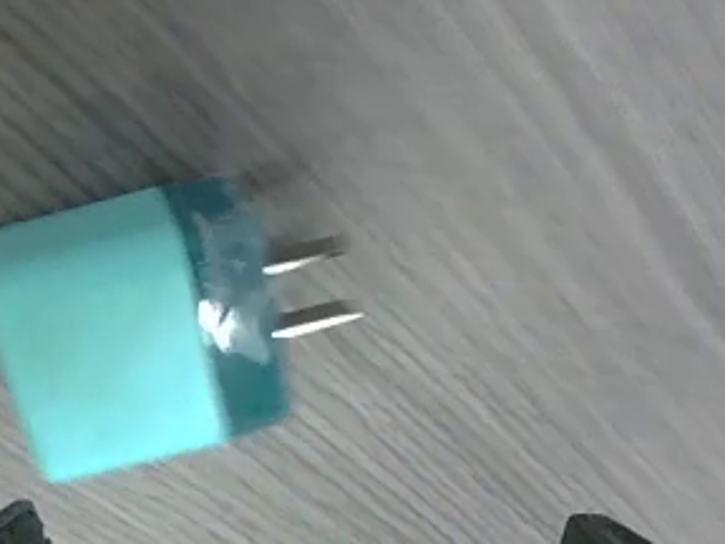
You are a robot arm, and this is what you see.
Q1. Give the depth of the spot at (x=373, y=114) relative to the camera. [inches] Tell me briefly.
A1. In camera coordinates, the spot at (x=373, y=114) has a depth of 7.3 inches.

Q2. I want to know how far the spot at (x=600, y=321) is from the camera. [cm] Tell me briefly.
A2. The camera is separated from the spot at (x=600, y=321) by 22.5 centimetres.

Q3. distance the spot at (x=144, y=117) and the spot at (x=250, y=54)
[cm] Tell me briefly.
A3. Straight-line distance, the spot at (x=144, y=117) to the spot at (x=250, y=54): 2.1 centimetres.

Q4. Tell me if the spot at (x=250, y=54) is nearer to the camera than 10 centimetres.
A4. no

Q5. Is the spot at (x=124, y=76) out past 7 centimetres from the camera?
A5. yes

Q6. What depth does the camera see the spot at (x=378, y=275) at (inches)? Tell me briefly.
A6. From the lens, the spot at (x=378, y=275) is about 7.8 inches away.

